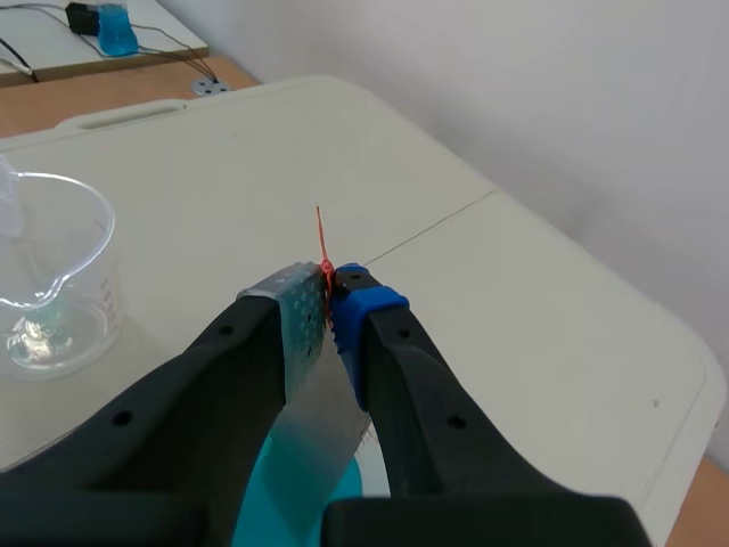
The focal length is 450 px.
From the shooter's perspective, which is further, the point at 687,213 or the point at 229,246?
the point at 687,213

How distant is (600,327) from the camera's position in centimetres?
40.0

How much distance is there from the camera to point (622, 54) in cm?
47.4

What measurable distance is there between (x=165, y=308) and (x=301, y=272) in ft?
0.756

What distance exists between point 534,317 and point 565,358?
42mm

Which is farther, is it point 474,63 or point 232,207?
point 474,63

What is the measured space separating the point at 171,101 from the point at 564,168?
479 mm

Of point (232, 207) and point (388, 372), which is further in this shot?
point (232, 207)

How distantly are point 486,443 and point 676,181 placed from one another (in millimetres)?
554

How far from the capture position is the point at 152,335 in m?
0.294

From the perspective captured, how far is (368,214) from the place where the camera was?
423 mm

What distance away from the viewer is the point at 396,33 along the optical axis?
654 millimetres

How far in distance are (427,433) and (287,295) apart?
5.4 centimetres

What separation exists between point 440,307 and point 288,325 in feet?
0.902

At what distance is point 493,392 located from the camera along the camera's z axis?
12.99 inches

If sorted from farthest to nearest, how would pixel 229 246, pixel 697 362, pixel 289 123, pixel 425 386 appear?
pixel 289 123, pixel 697 362, pixel 229 246, pixel 425 386

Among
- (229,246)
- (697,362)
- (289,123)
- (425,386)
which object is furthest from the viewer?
(289,123)

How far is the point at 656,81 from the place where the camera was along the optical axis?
46.5 centimetres

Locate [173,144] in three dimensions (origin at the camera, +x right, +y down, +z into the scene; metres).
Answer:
(-0.188, -0.120, 0.420)

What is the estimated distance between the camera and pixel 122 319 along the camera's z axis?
0.954 feet

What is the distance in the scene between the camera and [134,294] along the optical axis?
1.023 feet

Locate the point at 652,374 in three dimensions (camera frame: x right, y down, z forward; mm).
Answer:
(242, 89, 380)

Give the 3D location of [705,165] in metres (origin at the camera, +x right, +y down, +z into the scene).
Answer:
(0.356, -0.112, 0.468)
